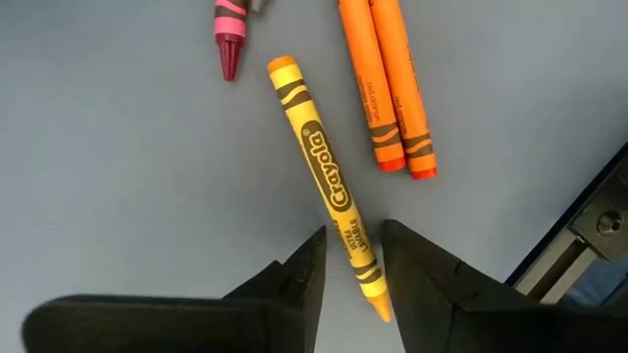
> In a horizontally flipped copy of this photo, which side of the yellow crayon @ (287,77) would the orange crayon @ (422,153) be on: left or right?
Left
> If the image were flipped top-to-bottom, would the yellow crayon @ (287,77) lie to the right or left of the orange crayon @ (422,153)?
Left
